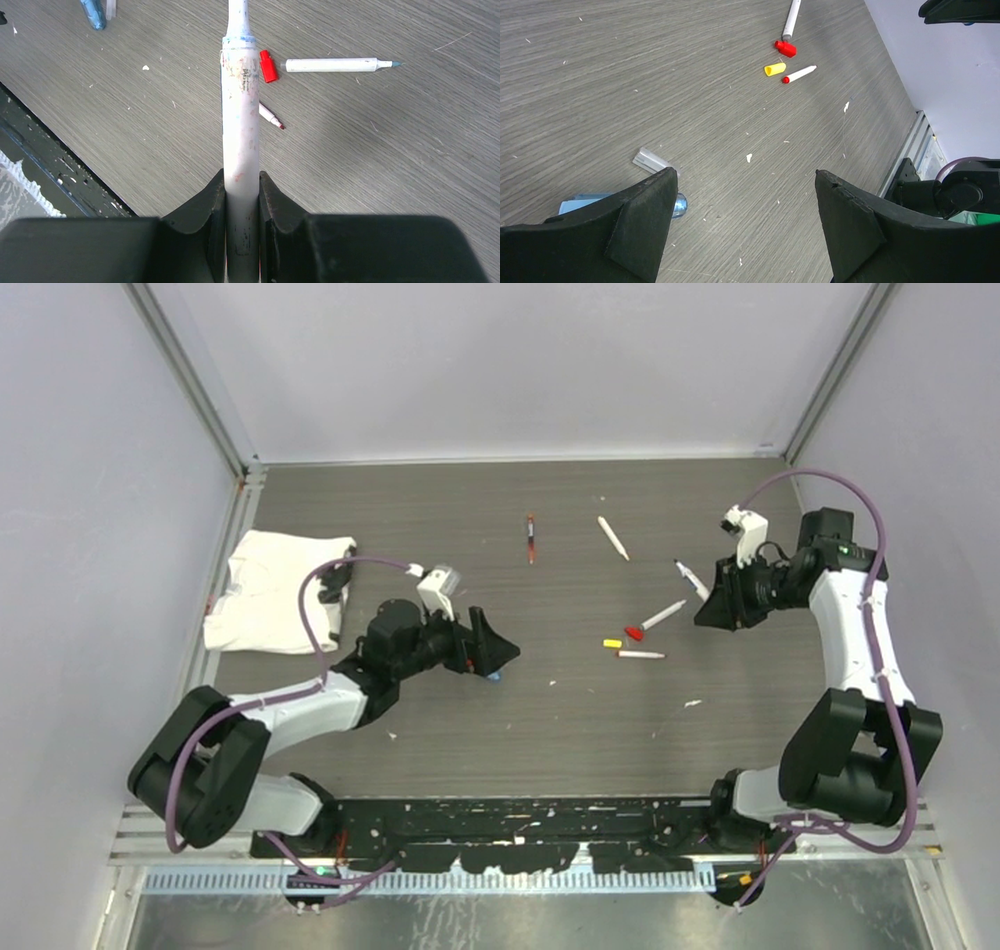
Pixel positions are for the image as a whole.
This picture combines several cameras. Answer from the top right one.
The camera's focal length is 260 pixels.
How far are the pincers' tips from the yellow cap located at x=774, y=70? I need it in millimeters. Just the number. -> 212
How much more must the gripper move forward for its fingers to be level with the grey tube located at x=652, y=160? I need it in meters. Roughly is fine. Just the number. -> 0.04
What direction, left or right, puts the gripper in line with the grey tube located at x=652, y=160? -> left
